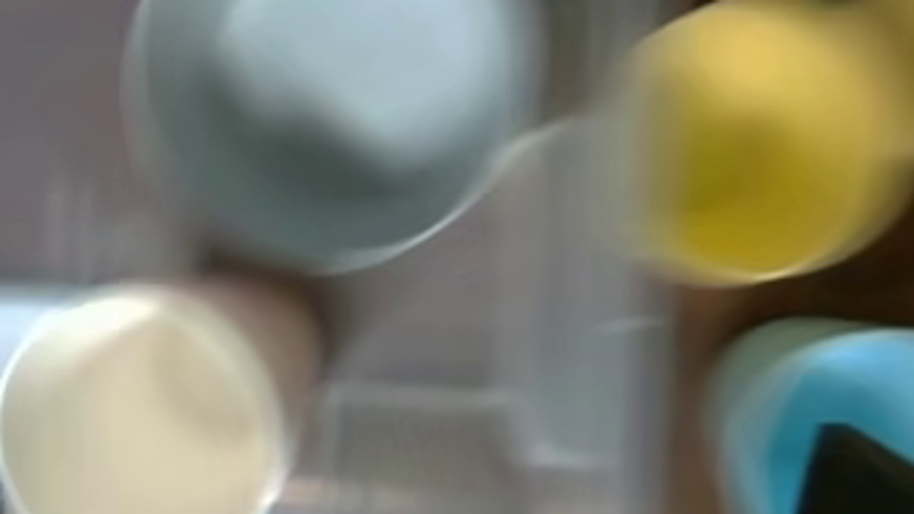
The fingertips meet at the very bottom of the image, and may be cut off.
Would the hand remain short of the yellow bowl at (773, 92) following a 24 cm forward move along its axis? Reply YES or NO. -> NO.
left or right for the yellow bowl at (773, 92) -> The answer is right.
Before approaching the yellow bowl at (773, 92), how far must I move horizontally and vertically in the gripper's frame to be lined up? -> Move the gripper 11.4 cm to the right and 2.4 cm down.
